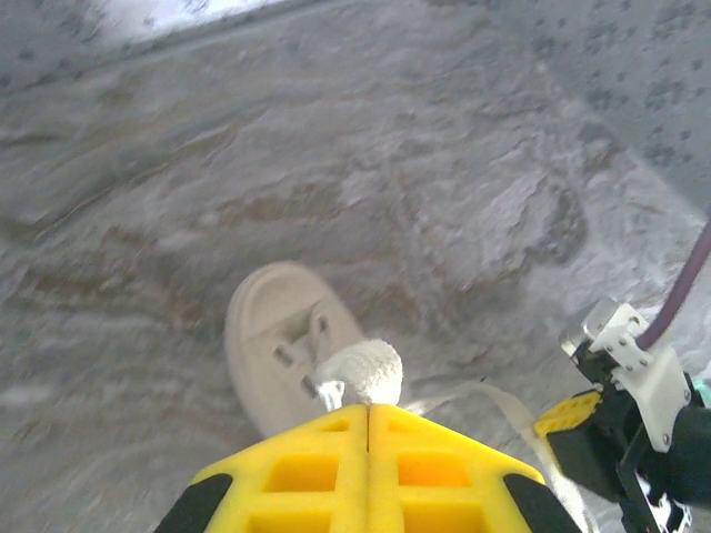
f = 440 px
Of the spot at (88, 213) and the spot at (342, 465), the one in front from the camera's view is the spot at (342, 465).
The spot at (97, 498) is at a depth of 28.6cm.
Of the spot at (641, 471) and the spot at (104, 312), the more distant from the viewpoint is the spot at (104, 312).
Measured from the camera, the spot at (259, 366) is 29.6cm away.
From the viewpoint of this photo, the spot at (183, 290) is 35.6cm away.
